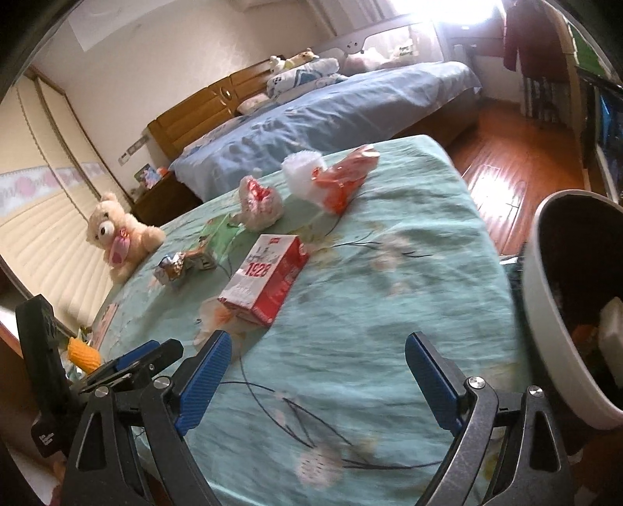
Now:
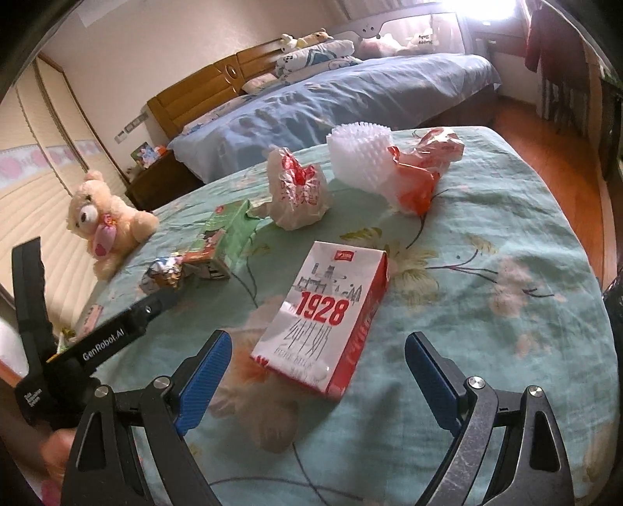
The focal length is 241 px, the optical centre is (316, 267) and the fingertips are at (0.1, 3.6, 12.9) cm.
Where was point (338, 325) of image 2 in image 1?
[263, 276]
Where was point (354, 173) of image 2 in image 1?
[299, 189]
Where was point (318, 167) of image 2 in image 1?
[275, 187]
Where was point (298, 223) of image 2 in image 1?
[258, 226]
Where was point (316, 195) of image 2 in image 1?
[270, 207]
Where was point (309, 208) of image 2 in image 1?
[265, 216]
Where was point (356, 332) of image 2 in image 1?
[278, 283]
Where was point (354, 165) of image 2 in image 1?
[298, 183]
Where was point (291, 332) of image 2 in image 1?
[241, 284]
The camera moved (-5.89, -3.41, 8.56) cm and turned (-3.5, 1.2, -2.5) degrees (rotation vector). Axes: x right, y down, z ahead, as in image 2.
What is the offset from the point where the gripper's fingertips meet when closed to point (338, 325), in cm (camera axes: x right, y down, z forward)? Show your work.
In image 1: (263, 276)
Lens distortion: small
With the camera's turn undone = (263, 276) rotated by (3.5, -1.2, 2.5) degrees = (258, 259)
Parallax in x = 258 - 338 = -80 px
Pixels from centre = 258 - 316 = -58 px
Depth = (focal length × move right - pixels from centre × move ahead) / parallax = (241 × (-5.89) - (-58) × 8.56) / (-80) = (-1419.49 - (-496.48)) / (-80) = -923.01 / (-80) = 11.5 cm
Right of the camera = (x - centre x) × depth / focal length = (338 - 316) × 11.5 / 241 = 1.0 cm
Down from the camera = (y - centre y) × depth / focal length = (325 - 267) × 11.5 / 241 = 2.8 cm
From the fingertips = (right, down, depth) - fingertips = (1.0, 2.8, 11.5) - (0.1, 3.6, 12.9) = (0.9, -0.8, -1.4) cm
Between the fingers? maybe
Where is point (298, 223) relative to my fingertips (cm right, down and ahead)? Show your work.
In image 1: (258, 226)
Lens distortion: small
With the camera's turn undone = (258, 226) rotated by (3.5, -1.2, 2.5) degrees = (254, 208)
Parallax in x = 254 - 298 = -44 px
Pixels from centre = 254 - 316 = -62 px
Depth = (focal length × move right - pixels from centre × move ahead) / parallax = (241 × (-5.89) - (-62) × 8.56) / (-44) = (-1419.49 - (-530.72)) / (-44) = -888.77 / (-44) = 20.2 cm
Right of the camera = (x - centre x) × depth / focal length = (298 - 316) × 20.2 / 241 = -1.5 cm
Down from the camera = (y - centre y) × depth / focal length = (223 - 267) × 20.2 / 241 = -3.7 cm
From the fingertips = (right, down, depth) - fingertips = (-1.5, -3.7, 20.2) - (0.1, 3.6, 12.9) = (-1.6, -7.3, 7.3) cm
Between the fingers? no
